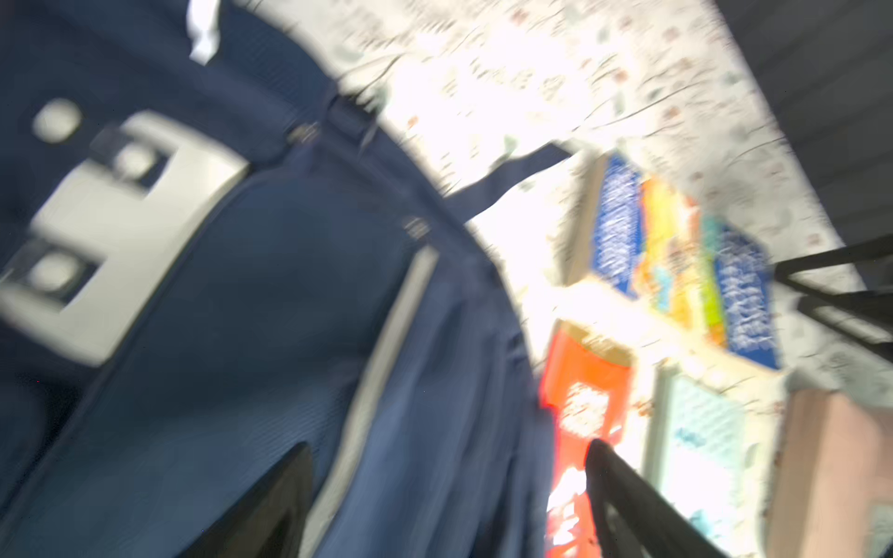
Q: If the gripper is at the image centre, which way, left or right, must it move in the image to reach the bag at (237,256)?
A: Left.
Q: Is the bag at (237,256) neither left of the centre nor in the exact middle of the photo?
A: No.
